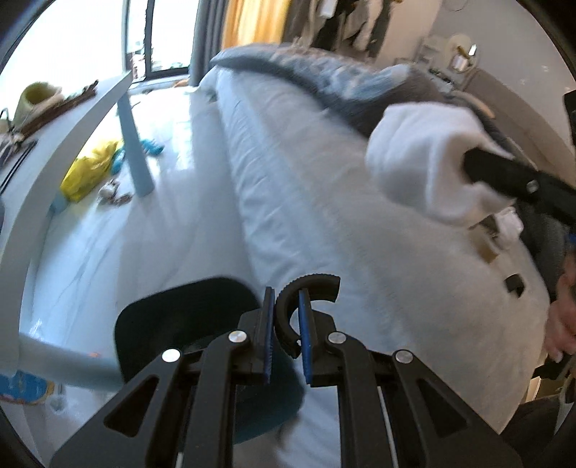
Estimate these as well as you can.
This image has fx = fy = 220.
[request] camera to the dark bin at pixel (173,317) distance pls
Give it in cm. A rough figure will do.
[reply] 27cm
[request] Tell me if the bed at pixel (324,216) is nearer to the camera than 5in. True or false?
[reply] False
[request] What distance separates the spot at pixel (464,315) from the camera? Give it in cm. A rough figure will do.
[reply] 13cm
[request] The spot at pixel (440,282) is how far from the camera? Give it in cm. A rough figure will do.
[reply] 15cm
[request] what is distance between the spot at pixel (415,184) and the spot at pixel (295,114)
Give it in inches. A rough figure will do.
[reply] 11in
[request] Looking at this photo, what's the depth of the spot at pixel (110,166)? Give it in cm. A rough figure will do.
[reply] 70cm
